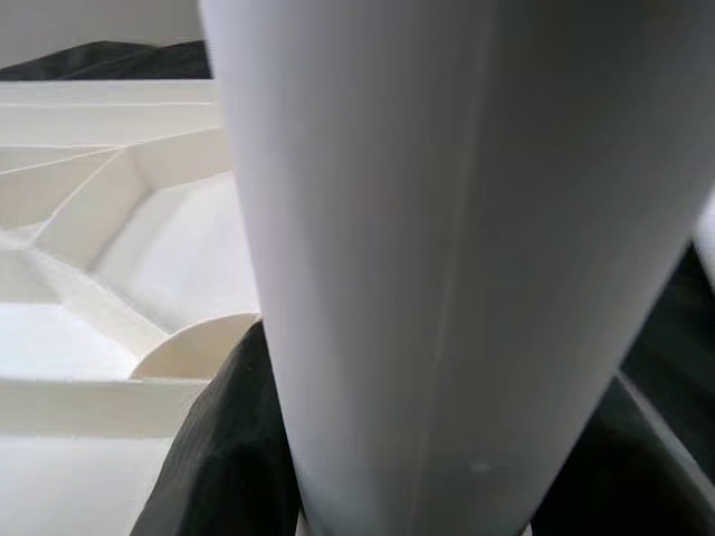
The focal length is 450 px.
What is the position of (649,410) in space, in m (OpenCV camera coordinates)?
(0.040, 0.021, 0.063)

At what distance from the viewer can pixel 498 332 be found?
50 millimetres

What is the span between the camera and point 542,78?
3.7cm

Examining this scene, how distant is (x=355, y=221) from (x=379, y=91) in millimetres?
13

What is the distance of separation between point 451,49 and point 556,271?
2.5 centimetres

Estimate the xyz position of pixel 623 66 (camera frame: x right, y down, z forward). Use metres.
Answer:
(0.022, -0.016, 0.038)

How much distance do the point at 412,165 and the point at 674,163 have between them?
0.086 feet

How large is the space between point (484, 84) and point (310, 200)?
0.02 m

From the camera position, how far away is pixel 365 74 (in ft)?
0.13

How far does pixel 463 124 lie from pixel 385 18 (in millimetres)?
11

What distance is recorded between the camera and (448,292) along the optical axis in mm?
47

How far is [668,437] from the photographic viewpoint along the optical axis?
61 millimetres

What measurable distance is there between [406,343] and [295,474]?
0.03 metres

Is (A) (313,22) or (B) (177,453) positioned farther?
(B) (177,453)

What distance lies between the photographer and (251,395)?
62 millimetres

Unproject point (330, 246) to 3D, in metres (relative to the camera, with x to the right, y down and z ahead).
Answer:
(-0.003, -0.002, 0.050)

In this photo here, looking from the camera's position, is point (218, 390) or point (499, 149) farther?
point (218, 390)

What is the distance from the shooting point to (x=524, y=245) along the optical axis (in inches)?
1.75

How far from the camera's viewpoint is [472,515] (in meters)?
0.06

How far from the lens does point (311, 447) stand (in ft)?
0.19
